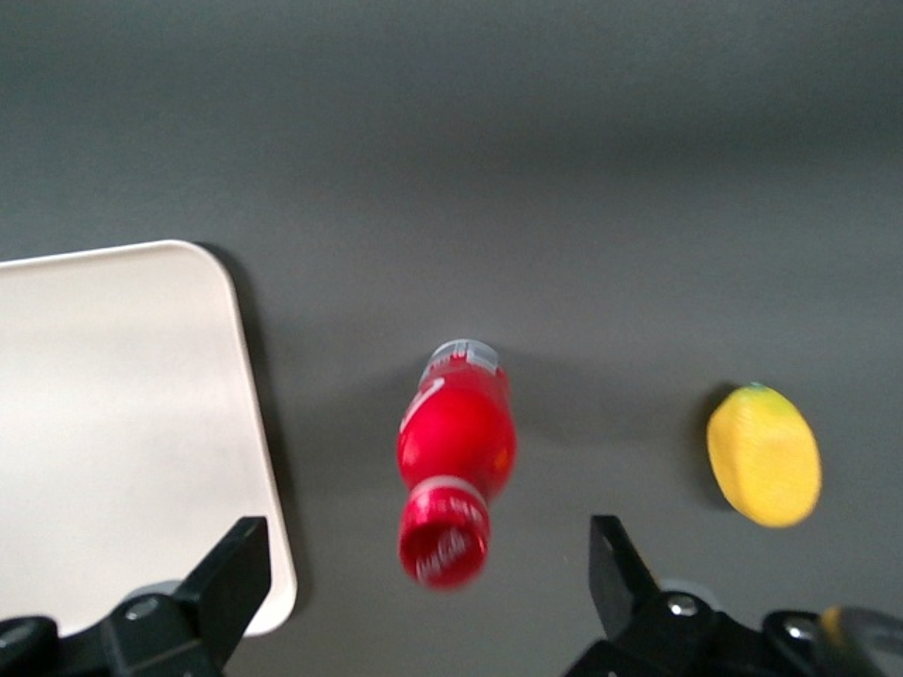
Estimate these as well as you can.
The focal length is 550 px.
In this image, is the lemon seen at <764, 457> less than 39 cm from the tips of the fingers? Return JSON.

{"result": true}

